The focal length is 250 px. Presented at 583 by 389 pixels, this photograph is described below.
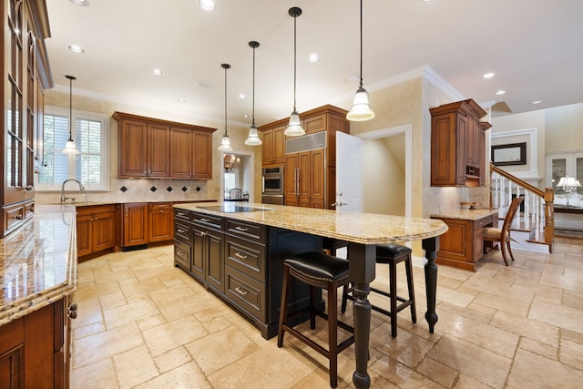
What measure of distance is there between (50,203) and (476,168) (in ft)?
24.5

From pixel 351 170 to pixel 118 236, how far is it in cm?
425

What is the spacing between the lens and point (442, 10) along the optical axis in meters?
2.54

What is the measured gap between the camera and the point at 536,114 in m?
7.59

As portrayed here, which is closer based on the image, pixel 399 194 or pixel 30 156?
pixel 30 156

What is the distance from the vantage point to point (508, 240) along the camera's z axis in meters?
4.09

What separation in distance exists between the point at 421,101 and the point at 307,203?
7.86 ft

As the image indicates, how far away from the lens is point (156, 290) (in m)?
2.90

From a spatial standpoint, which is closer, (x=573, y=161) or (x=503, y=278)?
(x=503, y=278)

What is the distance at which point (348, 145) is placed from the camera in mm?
4137

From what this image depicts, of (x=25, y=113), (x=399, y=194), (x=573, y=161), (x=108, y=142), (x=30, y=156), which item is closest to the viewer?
(x=25, y=113)

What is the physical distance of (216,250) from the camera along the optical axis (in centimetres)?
264

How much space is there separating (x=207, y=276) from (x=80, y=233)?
8.24 feet

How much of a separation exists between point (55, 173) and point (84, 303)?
3.05m

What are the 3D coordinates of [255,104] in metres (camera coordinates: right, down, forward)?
(-0.76, -1.90, 5.34)

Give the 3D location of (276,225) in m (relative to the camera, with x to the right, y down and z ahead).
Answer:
(-0.11, 0.22, 1.81)

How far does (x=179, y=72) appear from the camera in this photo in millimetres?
3918

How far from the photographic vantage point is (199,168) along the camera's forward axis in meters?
5.62

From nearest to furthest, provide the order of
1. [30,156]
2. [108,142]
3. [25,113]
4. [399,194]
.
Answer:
[25,113] < [30,156] < [108,142] < [399,194]

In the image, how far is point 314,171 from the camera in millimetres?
4430

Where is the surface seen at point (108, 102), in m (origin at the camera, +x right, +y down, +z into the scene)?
(-3.50, -1.77, 4.86)

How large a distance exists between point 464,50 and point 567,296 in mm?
3112
